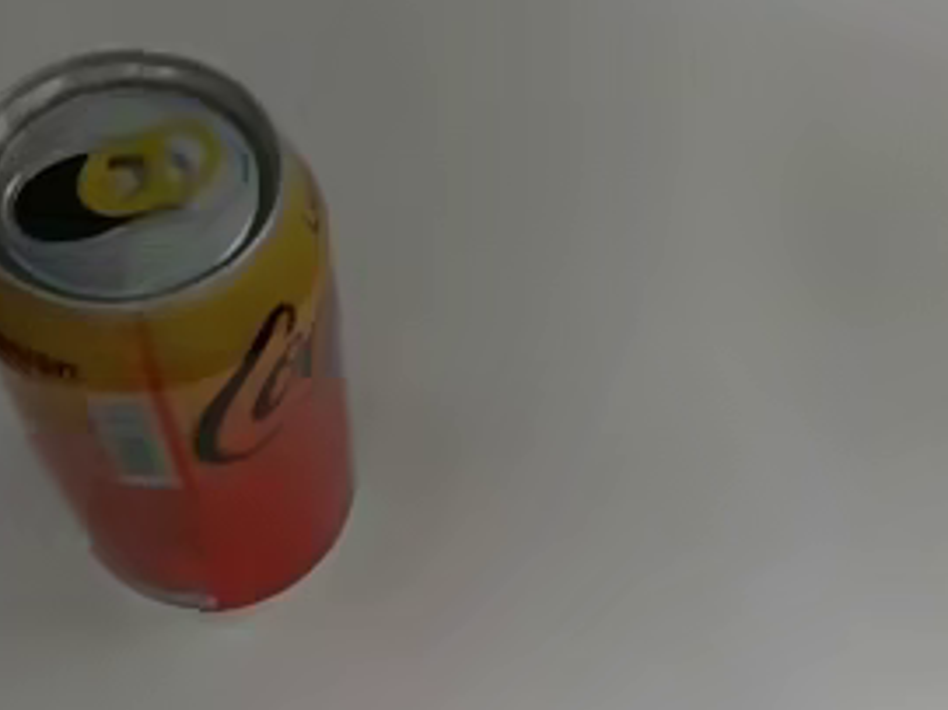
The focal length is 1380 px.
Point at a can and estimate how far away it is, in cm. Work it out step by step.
Position in the image: (155, 337)
Opposite edges: (18, 407), (327, 243)
Size in pixels = sqrt((327 - 18)^2 + (407 - 243)^2) = 350 px
Physical size: about 6.2 cm
Depth = focal length * physical size / size in pixels = 1380 * 6.2 / 350 = 24.4 cm
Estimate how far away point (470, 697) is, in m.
0.324
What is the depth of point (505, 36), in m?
0.415
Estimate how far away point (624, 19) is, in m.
0.423
